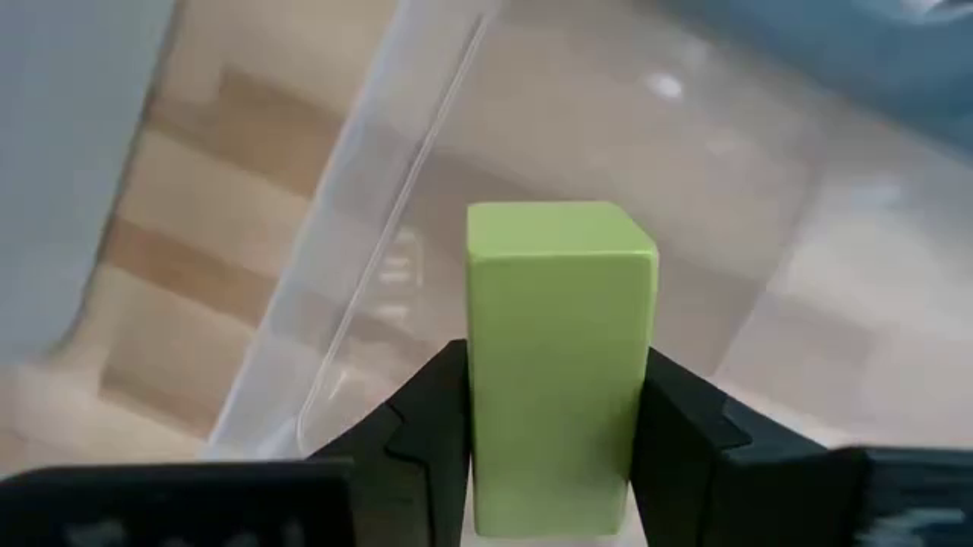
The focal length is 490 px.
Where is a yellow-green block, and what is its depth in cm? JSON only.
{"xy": [563, 257], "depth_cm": 7.3}
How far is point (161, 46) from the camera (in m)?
0.140
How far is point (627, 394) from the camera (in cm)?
8.2
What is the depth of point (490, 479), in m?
0.089
